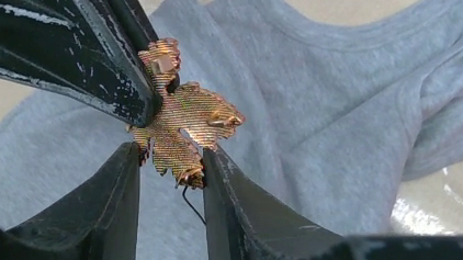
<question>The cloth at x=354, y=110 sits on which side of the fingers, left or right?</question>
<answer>right</answer>
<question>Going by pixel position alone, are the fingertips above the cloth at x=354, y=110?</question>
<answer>no</answer>
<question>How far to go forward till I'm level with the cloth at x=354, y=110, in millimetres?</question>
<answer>112</answer>
